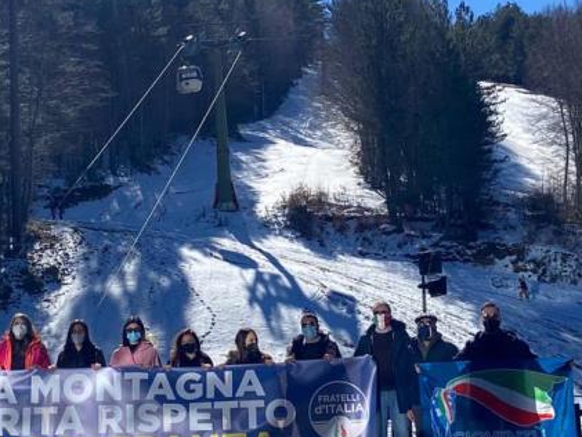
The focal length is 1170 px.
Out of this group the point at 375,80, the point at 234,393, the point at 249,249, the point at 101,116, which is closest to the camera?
the point at 234,393

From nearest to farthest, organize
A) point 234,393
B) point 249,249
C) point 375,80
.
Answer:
point 234,393 < point 249,249 < point 375,80

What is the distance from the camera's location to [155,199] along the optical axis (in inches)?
2266

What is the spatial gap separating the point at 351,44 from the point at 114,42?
2126 cm

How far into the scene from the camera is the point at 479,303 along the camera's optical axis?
40897mm

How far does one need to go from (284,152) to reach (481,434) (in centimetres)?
6107

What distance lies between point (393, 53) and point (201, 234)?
12547 millimetres

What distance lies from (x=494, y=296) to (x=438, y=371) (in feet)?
100

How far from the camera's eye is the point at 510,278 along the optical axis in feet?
150

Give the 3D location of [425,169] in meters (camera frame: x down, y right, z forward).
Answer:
(-2.14, 5.84, 51.48)

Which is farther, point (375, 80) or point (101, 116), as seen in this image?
point (101, 116)

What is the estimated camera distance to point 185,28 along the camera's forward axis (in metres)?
77.6

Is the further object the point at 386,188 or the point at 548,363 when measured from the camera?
the point at 386,188

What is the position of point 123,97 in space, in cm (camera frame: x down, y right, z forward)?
(-725, -1002, 6965)

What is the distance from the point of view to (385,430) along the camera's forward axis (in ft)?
41.3

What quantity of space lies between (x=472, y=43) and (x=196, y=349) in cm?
4355

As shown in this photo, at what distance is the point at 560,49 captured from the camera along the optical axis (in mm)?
57297

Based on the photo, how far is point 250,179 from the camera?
62125 mm

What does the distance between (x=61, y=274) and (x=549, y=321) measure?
17.0 m

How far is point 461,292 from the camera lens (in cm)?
4244

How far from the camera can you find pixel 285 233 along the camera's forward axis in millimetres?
49224

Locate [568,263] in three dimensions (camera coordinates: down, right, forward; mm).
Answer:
(1815, 11188, 47880)

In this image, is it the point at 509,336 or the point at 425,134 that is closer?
the point at 509,336
